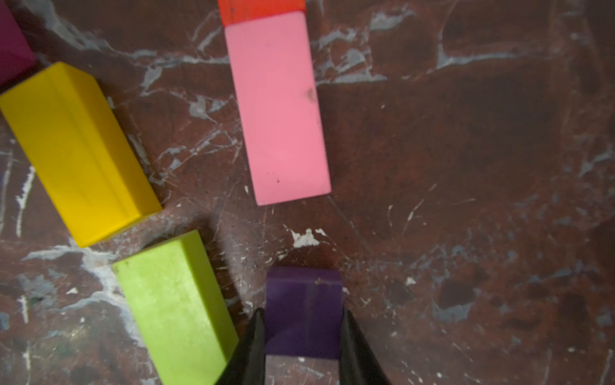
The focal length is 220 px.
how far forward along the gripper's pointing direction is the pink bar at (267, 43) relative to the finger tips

about 2.7cm

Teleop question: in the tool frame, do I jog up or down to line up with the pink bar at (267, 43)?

up

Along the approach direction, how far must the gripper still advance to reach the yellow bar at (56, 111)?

about 2.0cm

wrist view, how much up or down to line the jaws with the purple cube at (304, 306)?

1.3cm up

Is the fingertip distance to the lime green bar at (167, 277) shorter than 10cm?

yep

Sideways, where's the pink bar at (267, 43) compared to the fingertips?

1.2cm left

